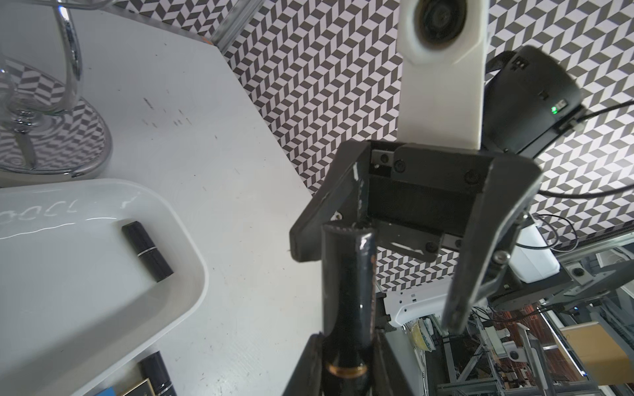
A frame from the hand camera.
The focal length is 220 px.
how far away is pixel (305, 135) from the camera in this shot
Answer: About 27.5 inches
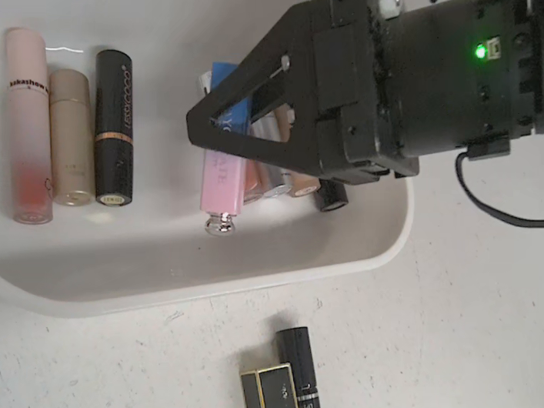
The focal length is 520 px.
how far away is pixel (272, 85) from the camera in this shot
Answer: About 10.9 inches
